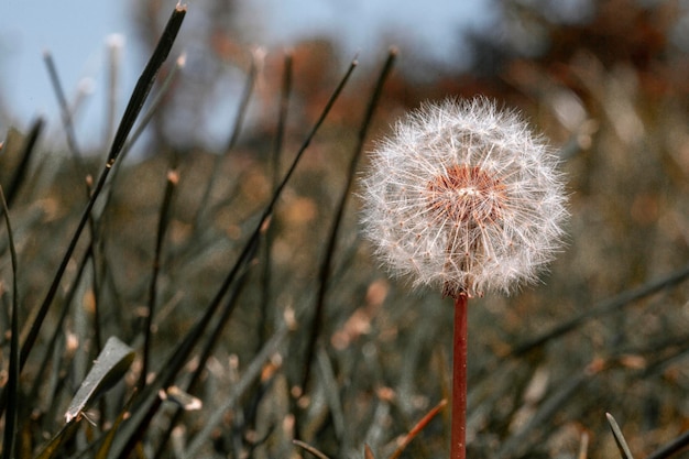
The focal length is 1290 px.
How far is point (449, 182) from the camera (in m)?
0.27
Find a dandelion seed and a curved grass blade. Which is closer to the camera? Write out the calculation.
Dandelion seed: at (463, 199), depth ≈ 26.5 cm
Curved grass blade: at (338, 220), depth ≈ 33.8 cm
Compare the depths: 26.5 < 33.8
Answer: dandelion seed
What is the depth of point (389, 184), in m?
0.29
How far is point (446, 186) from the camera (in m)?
0.27
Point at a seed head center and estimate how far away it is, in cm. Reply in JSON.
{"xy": [467, 195], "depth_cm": 26.5}
